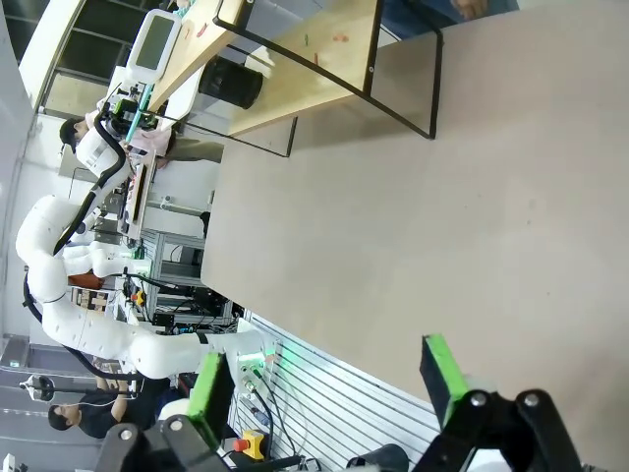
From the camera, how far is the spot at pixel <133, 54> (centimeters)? 47.7cm
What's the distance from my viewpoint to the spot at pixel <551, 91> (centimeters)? 35.8cm
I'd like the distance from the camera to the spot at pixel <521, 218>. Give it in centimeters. 38.5cm
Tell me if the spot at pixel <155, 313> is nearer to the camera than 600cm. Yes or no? Yes
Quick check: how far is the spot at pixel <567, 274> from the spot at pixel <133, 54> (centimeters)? 70.3cm
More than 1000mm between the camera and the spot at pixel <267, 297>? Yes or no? No
